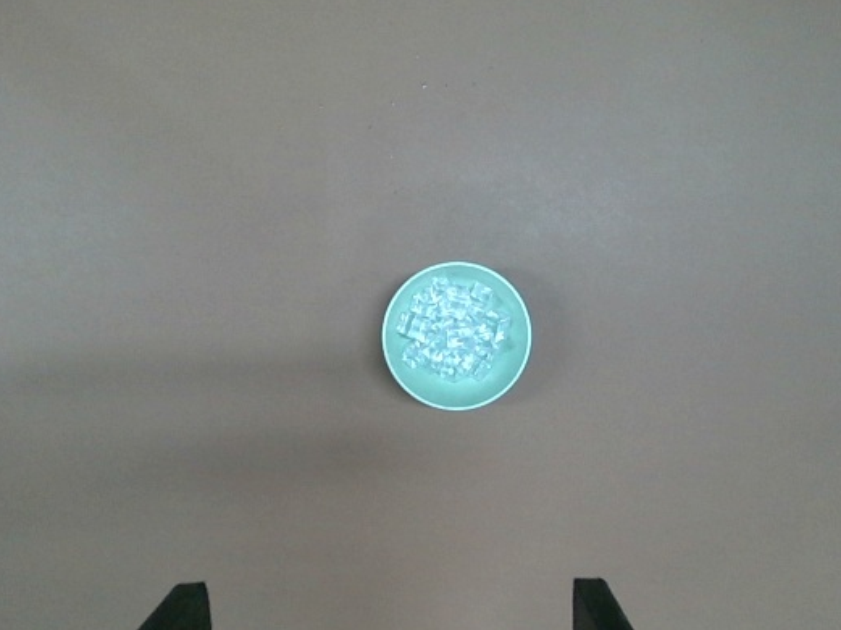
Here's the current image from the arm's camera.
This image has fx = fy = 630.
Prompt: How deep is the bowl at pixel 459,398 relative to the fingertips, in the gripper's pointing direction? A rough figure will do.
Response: 43 centimetres

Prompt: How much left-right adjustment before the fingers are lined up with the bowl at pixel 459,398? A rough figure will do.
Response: 4 centimetres right

